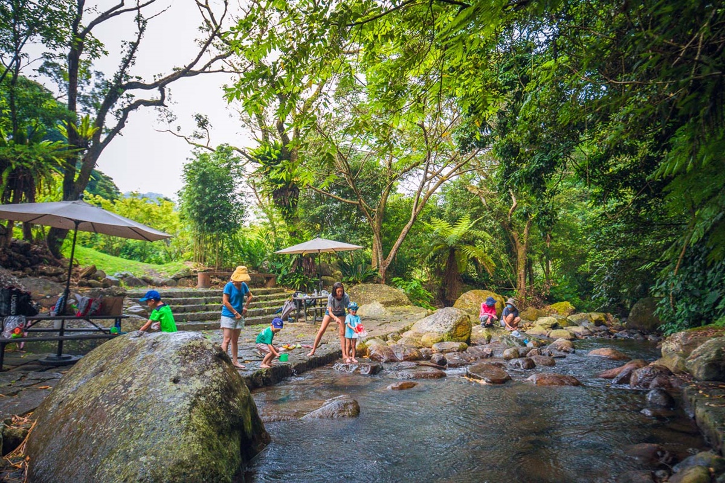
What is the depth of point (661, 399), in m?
4.984
